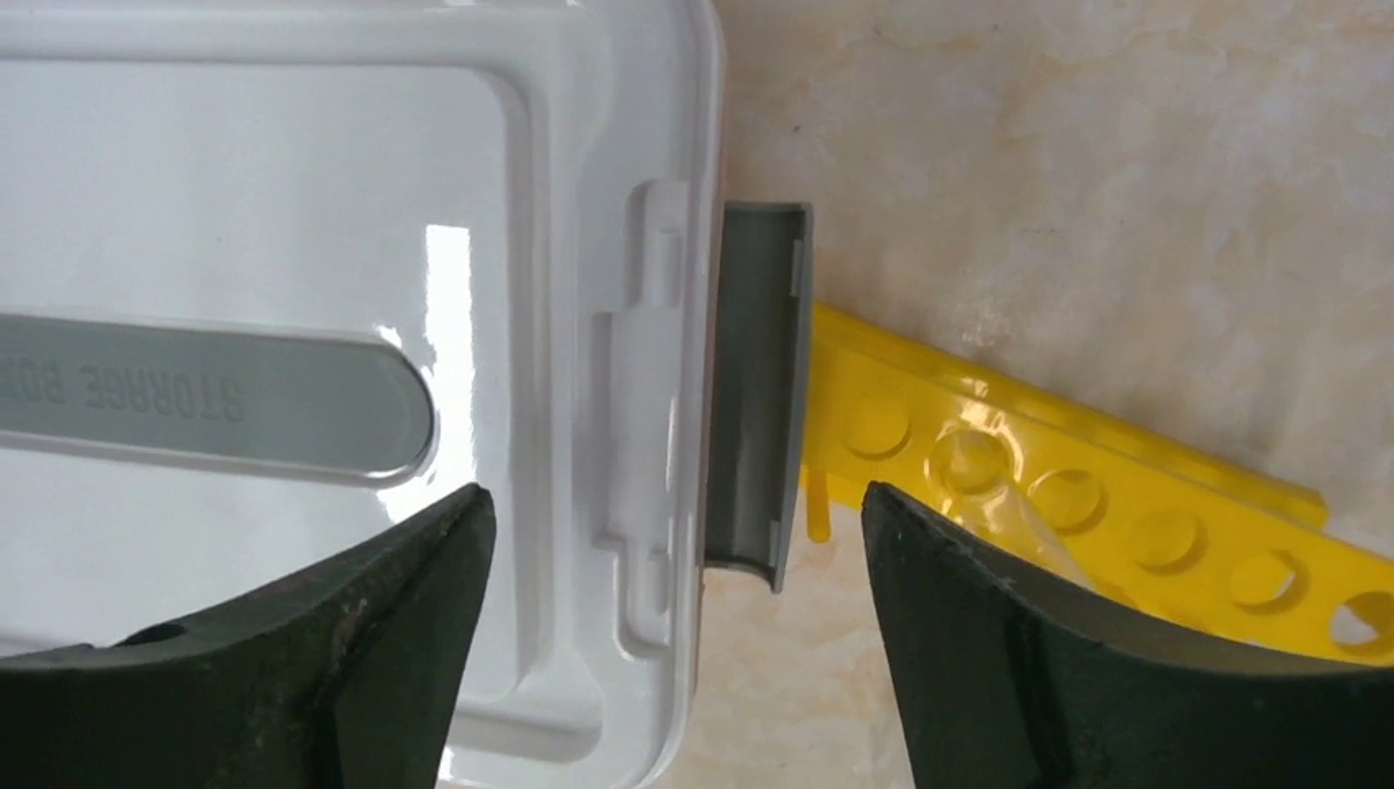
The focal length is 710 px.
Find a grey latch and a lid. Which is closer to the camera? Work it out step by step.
Grey latch: at (766, 230), depth ≈ 18.0 cm
Lid: at (360, 204), depth ≈ 15.6 cm
Comparison: 15.6 < 18.0
Answer: lid
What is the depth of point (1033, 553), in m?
0.216
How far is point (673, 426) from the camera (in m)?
0.160
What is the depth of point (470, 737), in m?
0.186
